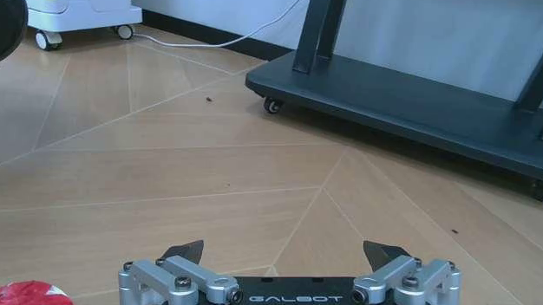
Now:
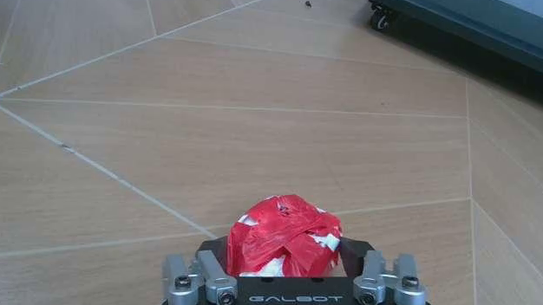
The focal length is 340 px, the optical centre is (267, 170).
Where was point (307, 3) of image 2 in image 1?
[208, 99]
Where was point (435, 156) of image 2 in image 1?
[258, 227]
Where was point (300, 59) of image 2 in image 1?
[167, 152]
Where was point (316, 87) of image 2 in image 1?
[166, 176]
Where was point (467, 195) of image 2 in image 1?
[269, 261]
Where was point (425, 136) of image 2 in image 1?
[258, 209]
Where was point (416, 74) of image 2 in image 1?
[289, 150]
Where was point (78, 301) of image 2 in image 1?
out of view
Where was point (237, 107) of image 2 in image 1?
[72, 203]
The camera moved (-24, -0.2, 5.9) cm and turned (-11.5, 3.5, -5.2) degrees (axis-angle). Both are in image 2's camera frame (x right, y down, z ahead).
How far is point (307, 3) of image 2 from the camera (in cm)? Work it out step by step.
In image 1: (208, 99)
Lens distortion: small
Corrected for the turn = (208, 99) rotated by (11.5, -3.5, 5.2) degrees = (192, 16)
Parallax in x = 192 − 307 = -115 px
Pixels from centre = 192 − 267 = -75 px
Depth = (focal length × move right − pixels from centre × move ahead) / parallax = (340 × (-24) − (-75) × 5.9) / (-115) = (-8160 − (-442.5)) / (-115) = -7717.5 / (-115) = 67.1 cm
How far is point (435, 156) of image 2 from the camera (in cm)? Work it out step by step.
In image 1: (258, 227)
Lens distortion: small
Corrected for the turn = (258, 227) rotated by (11.5, -3.5, 5.2) degrees = (235, 156)
Parallax in x = 235 − 435 = -200 px
Pixels from centre = 235 − 267 = -32 px
Depth = (focal length × move right − pixels from centre × move ahead) / parallax = (340 × (-24) − (-32) × 5.9) / (-200) = (-8160 − (-188.8)) / (-200) = -7971.2 / (-200) = 39.9 cm
